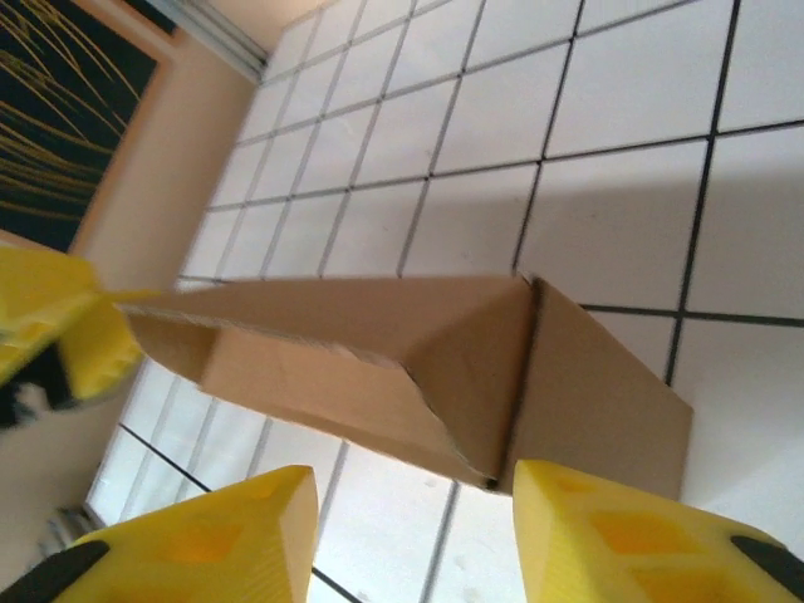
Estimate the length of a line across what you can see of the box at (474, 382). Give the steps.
Actual size: about 19.8 cm
Opposite edges: (176, 371), (670, 390)
Apparent size = sqrt((670 - 176)^2 + (390 - 371)^2) = 494 px
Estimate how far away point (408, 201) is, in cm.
40.4
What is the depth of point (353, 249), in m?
0.432
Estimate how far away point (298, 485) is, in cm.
8.6
